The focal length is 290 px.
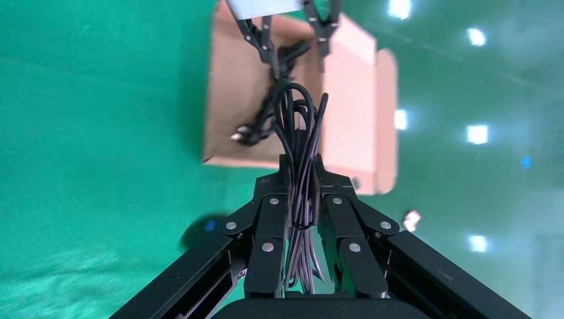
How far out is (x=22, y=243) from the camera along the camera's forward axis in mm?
341

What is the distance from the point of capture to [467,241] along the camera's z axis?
2.324 feet

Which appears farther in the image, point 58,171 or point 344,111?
point 344,111

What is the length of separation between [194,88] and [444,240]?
63.3cm

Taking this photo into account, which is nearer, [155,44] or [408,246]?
[408,246]

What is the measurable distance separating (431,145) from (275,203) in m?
0.661

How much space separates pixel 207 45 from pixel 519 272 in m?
0.979

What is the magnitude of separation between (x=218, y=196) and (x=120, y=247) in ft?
0.483

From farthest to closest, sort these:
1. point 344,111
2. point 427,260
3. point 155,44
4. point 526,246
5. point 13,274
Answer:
point 526,246, point 344,111, point 155,44, point 13,274, point 427,260

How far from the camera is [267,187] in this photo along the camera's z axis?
12.6cm

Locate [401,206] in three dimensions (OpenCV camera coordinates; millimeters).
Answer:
(251, 93, 618)

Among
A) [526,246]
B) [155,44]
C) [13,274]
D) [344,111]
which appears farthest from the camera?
[526,246]

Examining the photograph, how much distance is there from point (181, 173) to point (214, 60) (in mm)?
185

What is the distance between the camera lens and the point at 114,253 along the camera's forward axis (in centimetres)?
38.2

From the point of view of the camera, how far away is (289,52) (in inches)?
20.22

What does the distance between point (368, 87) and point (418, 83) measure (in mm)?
157

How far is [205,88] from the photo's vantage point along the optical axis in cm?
44.8

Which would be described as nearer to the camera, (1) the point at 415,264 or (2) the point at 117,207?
(1) the point at 415,264

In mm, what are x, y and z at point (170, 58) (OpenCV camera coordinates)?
(-168, -154, 429)

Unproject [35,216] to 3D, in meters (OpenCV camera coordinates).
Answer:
(-0.301, 0.065, 0.348)

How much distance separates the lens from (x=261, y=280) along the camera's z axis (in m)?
0.077

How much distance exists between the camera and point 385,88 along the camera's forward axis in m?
0.613

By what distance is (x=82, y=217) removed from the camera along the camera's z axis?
1.211ft
